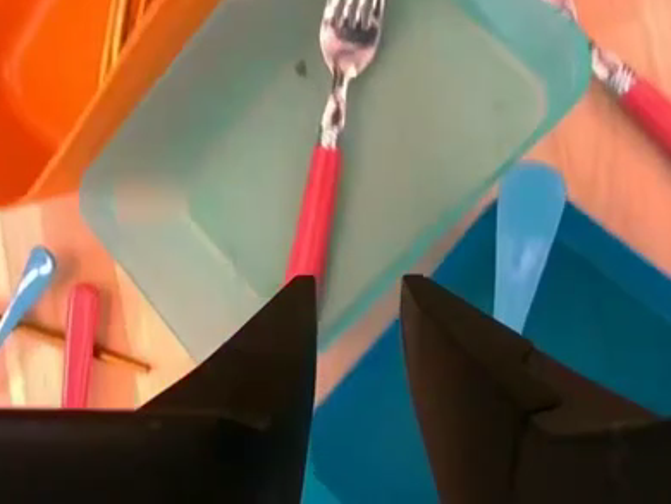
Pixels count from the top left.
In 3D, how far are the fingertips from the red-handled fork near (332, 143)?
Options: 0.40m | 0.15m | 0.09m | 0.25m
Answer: 0.15m
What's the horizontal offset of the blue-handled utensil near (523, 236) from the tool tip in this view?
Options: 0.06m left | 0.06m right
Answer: 0.06m right
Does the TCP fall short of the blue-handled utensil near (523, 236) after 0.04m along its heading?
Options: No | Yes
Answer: Yes
